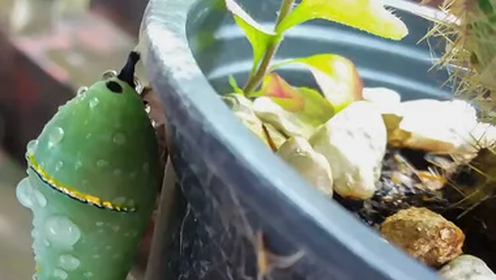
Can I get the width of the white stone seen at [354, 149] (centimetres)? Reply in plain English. Approximately 1.2 cm.
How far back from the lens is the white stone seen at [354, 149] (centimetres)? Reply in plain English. I'd say 16.4 cm.
